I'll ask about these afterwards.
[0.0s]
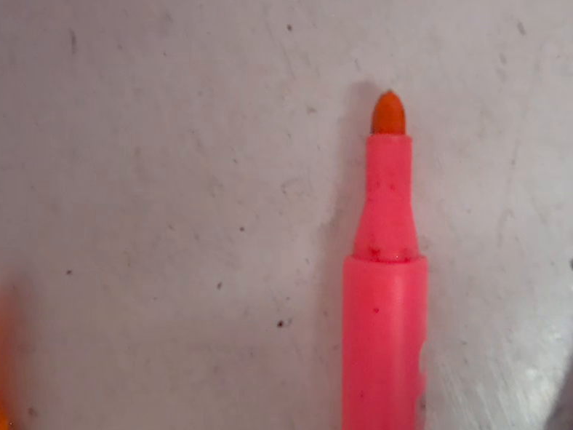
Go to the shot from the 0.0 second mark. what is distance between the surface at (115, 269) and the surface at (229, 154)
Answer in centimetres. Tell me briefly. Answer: Just about 3.1 cm.
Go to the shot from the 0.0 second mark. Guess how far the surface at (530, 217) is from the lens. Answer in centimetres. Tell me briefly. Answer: Looks like 8.3 cm.
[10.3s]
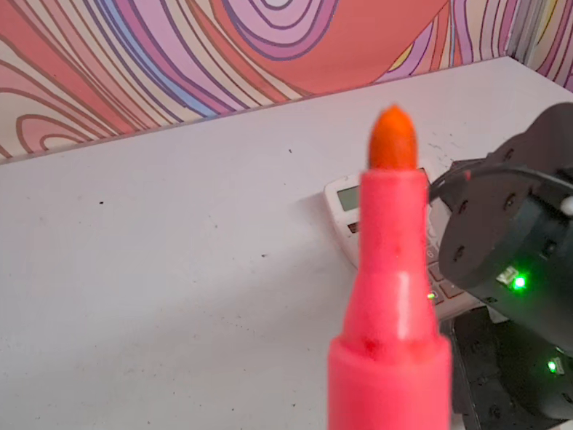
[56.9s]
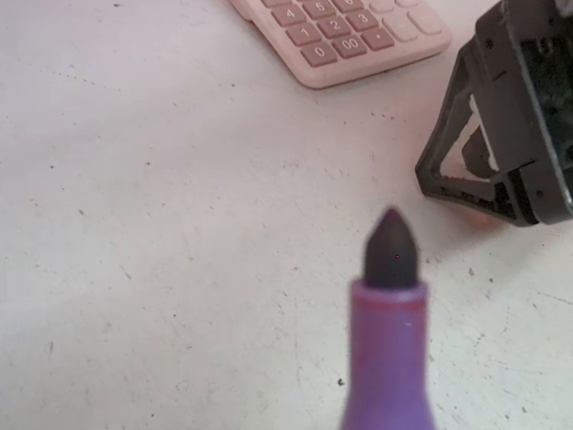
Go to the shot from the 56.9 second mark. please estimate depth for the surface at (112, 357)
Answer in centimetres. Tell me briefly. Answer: About 18.4 cm from the camera.
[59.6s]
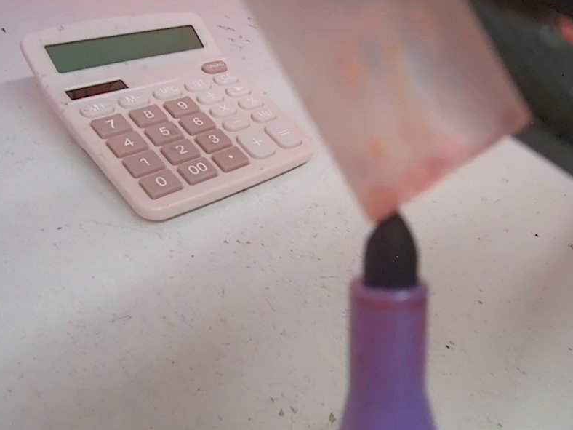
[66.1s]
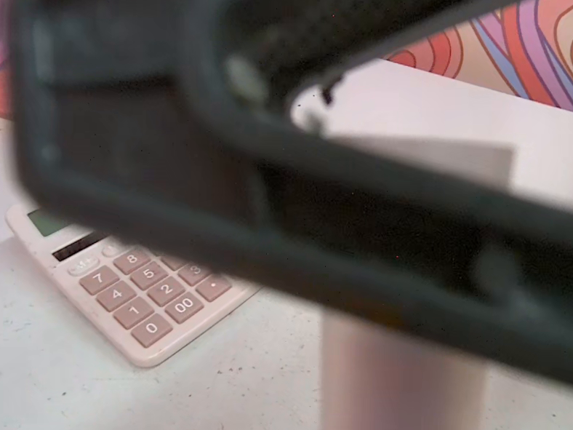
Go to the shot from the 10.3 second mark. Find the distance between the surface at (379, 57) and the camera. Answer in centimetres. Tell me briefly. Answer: 70.6 cm, roughly.
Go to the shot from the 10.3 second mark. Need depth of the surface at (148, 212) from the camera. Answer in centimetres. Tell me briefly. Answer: Somewhere near 47.6 cm.
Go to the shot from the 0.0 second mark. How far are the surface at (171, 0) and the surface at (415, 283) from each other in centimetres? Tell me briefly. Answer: Roughly 6.5 cm.
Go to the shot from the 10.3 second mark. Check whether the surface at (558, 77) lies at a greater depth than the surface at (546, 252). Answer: yes
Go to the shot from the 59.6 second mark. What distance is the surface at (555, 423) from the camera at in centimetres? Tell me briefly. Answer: Close to 19.4 cm.
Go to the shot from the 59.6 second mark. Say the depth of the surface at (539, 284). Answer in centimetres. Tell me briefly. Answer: That's 25.6 cm.
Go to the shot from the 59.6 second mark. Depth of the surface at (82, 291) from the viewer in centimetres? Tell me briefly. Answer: 23.9 cm or so.
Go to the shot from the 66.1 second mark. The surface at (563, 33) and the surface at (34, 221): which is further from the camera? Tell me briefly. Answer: The more distant is the surface at (563, 33).
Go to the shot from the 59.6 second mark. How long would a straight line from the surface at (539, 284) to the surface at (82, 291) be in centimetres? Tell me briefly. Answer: 23.3 cm
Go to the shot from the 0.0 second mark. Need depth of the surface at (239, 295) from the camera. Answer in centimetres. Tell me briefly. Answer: I'd estimate 9.7 cm.
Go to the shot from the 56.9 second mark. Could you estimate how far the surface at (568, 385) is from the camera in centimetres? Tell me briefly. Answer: That's 17.4 cm.
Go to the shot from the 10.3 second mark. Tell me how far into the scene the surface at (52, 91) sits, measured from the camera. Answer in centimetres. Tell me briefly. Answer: It's about 55.2 cm away.
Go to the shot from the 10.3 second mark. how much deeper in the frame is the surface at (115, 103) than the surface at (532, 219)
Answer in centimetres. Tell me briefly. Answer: Approximately 44.7 cm.
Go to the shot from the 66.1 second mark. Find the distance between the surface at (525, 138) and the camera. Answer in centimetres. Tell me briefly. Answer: I'd estimate 47.7 cm.
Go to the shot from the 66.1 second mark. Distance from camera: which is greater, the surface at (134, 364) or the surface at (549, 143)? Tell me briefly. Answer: The farther one is the surface at (549, 143).
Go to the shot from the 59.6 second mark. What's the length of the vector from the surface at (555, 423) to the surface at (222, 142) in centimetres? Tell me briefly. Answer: Estimated: 22.8 cm.
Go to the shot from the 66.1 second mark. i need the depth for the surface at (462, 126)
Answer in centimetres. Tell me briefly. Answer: The depth is 50.4 cm.
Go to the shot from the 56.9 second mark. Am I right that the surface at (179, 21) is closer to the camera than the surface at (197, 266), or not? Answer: no
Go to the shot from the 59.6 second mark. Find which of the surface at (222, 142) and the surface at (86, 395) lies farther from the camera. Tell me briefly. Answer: The surface at (222, 142) is farther.
